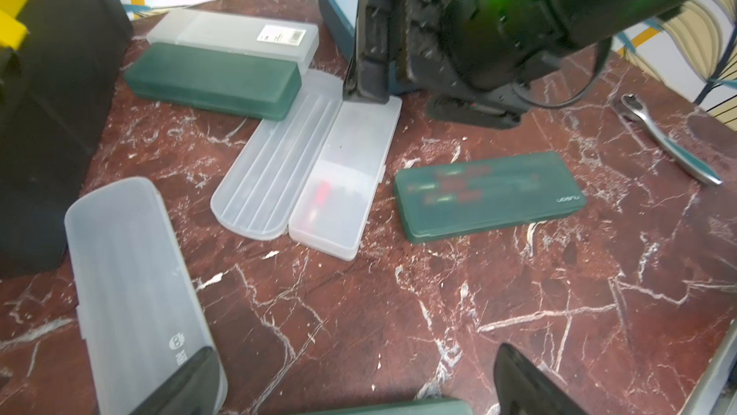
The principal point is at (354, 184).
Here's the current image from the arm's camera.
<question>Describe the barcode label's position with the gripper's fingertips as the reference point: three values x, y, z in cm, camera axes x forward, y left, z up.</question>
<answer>29.0, 10.4, 23.2</answer>
